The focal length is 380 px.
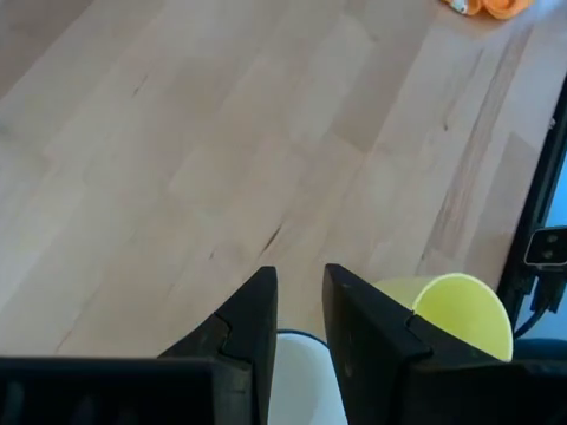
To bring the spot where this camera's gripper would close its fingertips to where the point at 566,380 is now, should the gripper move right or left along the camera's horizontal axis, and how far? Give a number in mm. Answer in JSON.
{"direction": "right", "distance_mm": 24}

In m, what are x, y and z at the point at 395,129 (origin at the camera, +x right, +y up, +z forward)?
(0.113, 0.085, 0.399)

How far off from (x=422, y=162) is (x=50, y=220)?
0.347 metres

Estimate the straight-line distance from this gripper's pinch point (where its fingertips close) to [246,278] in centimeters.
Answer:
21.2

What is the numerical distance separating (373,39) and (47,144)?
1.095 feet

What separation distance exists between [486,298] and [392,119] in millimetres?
198

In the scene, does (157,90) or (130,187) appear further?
(157,90)

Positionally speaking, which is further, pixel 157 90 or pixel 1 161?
pixel 157 90

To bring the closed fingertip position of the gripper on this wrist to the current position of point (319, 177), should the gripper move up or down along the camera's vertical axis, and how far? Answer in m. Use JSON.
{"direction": "up", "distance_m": 0.052}

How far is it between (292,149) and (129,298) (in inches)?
7.49

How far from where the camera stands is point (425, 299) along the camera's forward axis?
0.307 metres

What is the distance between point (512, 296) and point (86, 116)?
43.5 centimetres

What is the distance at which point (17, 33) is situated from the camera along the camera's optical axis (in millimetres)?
292

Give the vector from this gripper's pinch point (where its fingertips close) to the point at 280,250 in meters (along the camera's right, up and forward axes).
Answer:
(-0.005, -0.013, 0.222)

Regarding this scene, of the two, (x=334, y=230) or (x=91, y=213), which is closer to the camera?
(x=91, y=213)

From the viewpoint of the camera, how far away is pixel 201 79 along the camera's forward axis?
33.8cm

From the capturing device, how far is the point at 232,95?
346mm

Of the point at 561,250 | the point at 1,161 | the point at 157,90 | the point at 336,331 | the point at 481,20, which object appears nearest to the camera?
the point at 336,331

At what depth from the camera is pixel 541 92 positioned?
48.7cm

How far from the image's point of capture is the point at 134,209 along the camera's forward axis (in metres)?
0.297

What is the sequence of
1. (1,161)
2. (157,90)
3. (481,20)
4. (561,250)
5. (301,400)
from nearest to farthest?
(301,400) < (1,161) < (157,90) < (561,250) < (481,20)

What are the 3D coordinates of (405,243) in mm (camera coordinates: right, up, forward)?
(117, -30, 377)

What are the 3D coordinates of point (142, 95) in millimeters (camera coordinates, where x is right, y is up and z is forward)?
(-120, 100, 317)

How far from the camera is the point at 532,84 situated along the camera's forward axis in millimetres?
484

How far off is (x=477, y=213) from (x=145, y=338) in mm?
348

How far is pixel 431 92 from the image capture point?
0.426 metres

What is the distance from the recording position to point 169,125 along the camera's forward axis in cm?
32.0
